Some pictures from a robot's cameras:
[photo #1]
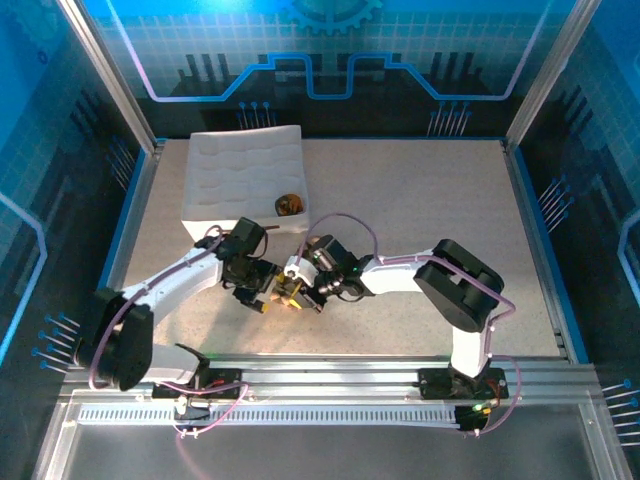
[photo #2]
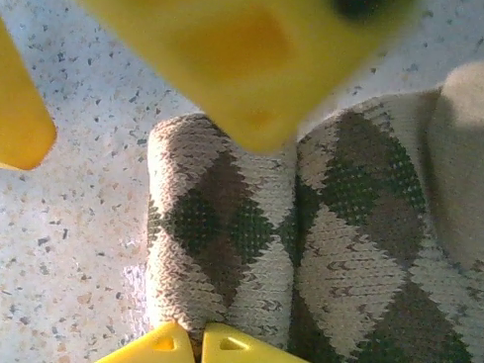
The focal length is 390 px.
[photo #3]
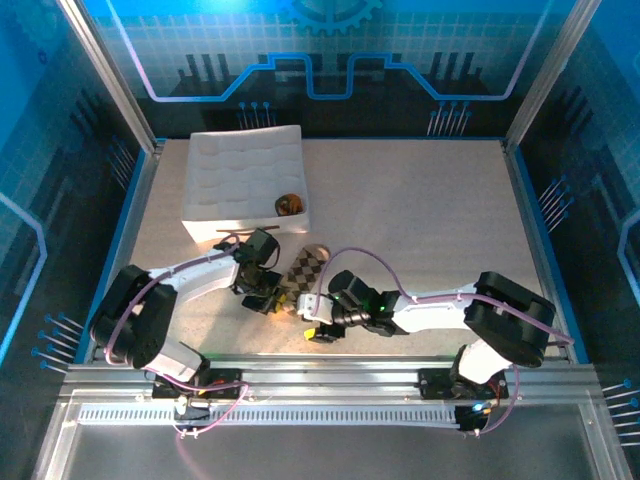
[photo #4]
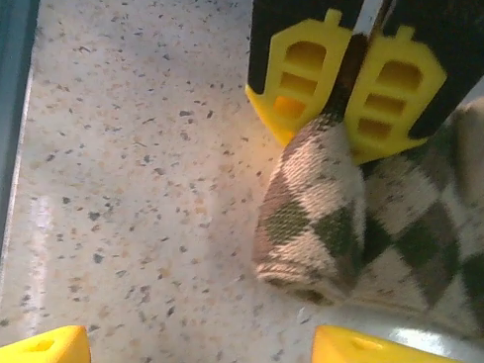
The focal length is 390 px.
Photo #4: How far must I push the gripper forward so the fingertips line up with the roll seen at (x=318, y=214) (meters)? 0.032 metres
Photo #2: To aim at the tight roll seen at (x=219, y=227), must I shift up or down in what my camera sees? up
